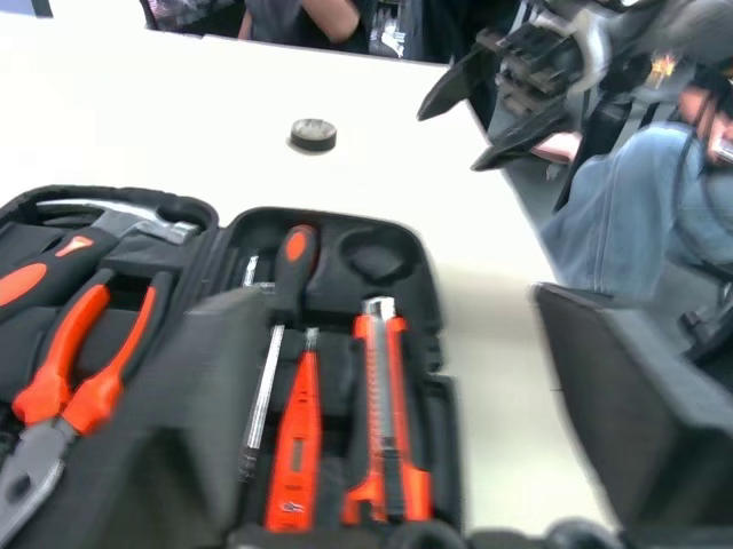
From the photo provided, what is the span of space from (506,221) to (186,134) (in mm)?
315

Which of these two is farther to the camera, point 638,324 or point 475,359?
point 475,359

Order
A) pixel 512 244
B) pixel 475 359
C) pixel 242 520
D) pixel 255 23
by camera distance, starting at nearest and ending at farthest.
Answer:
pixel 242 520 → pixel 475 359 → pixel 512 244 → pixel 255 23

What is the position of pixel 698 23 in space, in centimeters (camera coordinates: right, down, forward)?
(21.5, -16.4, 28.9)

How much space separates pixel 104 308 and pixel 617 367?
26.4 centimetres

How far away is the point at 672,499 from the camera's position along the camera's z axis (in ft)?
0.227

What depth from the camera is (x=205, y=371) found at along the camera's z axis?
0.246 feet

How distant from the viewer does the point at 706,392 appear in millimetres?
67

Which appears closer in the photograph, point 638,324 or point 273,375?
point 638,324

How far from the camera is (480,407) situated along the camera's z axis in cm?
26.6

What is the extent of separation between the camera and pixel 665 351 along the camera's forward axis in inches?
2.82

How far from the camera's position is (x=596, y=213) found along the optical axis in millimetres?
955

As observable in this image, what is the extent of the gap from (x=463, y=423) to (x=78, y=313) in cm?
21.8

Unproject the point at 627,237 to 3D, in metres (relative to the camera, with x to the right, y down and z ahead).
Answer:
(0.541, -0.081, 0.927)

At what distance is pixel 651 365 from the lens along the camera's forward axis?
70mm

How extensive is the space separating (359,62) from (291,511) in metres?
0.644

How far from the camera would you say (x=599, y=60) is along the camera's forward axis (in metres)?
0.282

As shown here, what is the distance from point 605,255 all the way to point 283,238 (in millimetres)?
836

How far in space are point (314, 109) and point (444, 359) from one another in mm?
358

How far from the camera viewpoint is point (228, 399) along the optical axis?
0.083 meters

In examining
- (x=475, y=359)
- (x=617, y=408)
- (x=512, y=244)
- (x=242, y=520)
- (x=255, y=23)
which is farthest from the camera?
(x=255, y=23)

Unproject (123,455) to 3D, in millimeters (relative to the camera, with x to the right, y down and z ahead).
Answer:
(-33, 24, 61)

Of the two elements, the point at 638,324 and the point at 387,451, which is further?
the point at 387,451
